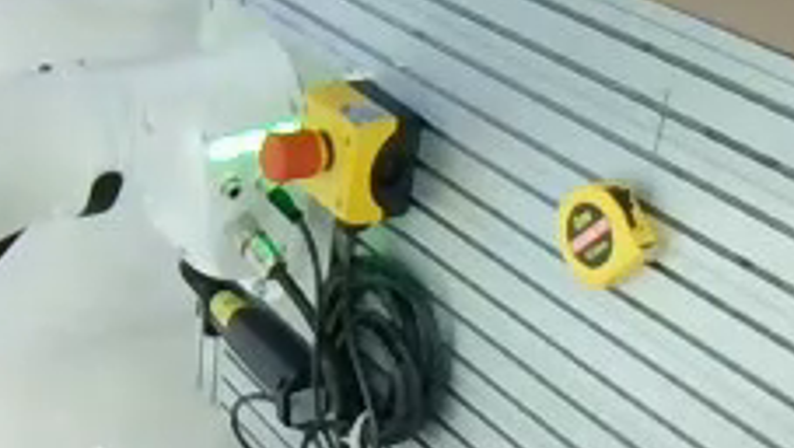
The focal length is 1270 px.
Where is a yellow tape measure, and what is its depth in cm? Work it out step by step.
Pixel: (606, 236)
Edges: (581, 187), (627, 278)
Span in the image = √((627 - 581)² + (278 - 187)²) = 102 px
Real span ≈ 6.0 cm
Depth = focal length × real span / span in the image = 1270 × 6.0 / 102 = 74.7 cm
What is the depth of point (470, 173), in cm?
85.9
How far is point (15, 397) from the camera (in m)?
2.01
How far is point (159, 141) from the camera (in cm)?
92.0
